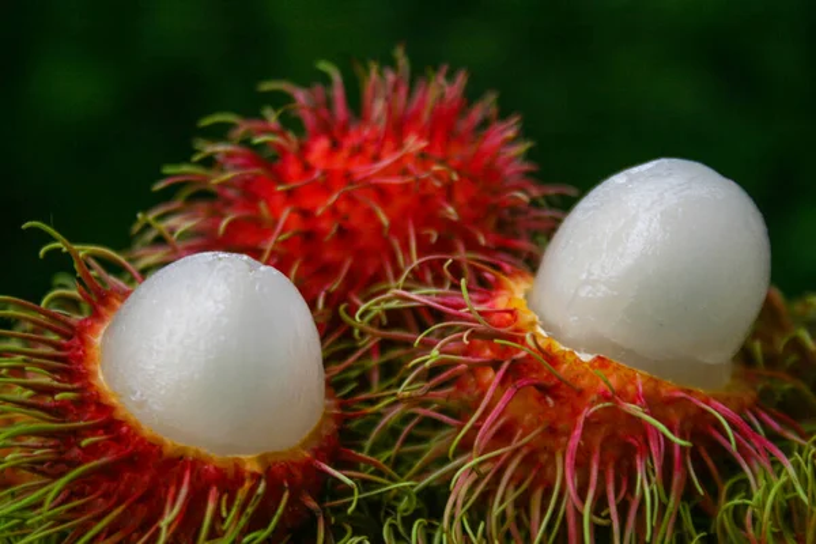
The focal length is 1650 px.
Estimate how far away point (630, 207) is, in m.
0.201
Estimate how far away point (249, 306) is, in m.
0.188
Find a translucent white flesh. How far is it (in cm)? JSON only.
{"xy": [657, 274], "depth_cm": 19.6}
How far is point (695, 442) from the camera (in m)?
0.199
